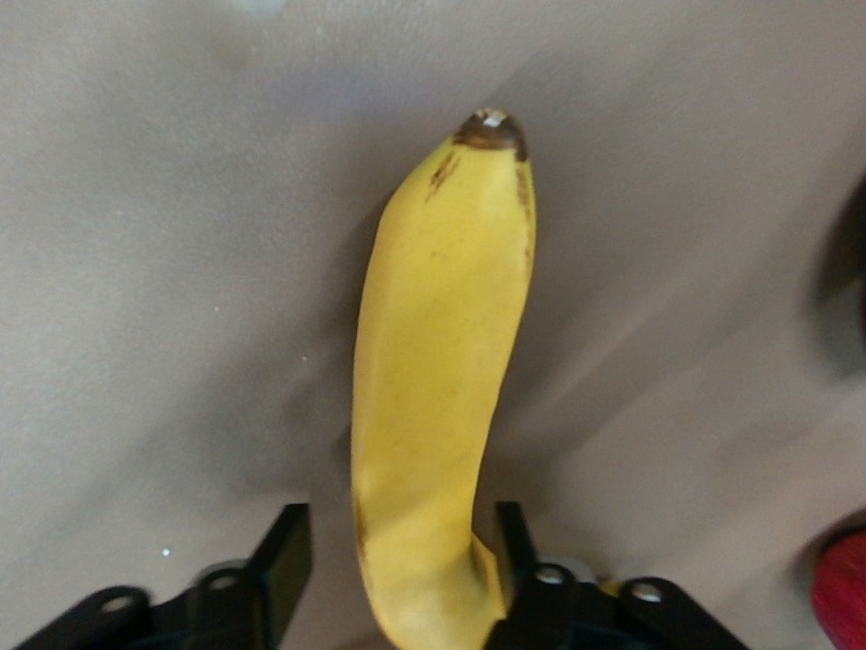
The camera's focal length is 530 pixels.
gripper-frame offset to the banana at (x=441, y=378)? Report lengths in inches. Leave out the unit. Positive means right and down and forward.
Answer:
[0.4, -2.2, -1.8]
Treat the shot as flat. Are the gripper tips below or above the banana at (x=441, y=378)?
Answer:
below
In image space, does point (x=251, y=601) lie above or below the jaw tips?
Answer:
below
